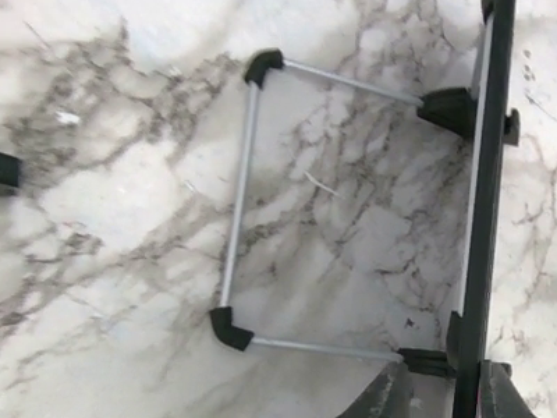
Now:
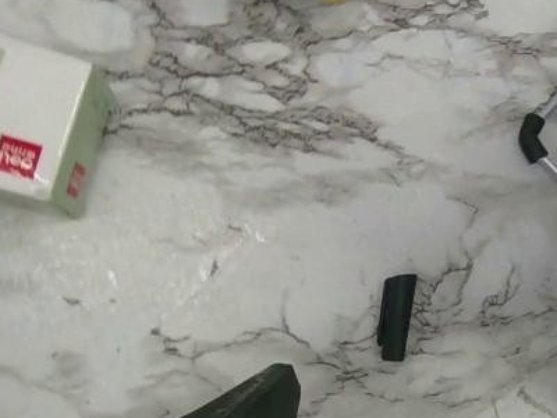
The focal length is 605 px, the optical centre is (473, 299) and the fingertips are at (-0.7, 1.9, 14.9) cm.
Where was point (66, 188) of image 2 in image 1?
out of view
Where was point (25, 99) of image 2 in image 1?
out of view
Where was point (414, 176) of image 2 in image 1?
out of view
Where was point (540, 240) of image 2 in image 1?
[297, 405]
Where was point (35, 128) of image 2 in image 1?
out of view
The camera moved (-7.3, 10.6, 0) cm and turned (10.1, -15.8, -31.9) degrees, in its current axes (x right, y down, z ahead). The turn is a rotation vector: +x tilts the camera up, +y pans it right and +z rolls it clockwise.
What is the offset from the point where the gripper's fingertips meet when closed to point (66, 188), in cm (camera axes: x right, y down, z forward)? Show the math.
Match in image 1: out of view, so can't triangulate
Depth: about 22.1 cm
Right of the camera: about -15.1 cm
Down from the camera: about -4.1 cm
Offset = (right, down, depth) - fingertips = (-15.1, -4.1, 22.1) - (-0.7, 1.9, 14.9) = (-14.4, -6.0, 7.2) cm
If I closed now, would that point be between the fingertips? no
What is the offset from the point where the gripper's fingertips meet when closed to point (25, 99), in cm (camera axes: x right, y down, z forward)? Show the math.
Match in image 1: out of view, so can't triangulate
Depth: about 20.9 cm
Right of the camera: about -15.7 cm
Down from the camera: about -7.0 cm
Offset = (right, down, depth) - fingertips = (-15.7, -7.0, 20.9) - (-0.7, 1.9, 14.9) = (-15.0, -8.9, 6.0) cm
If I closed now, would that point be between the fingertips? no
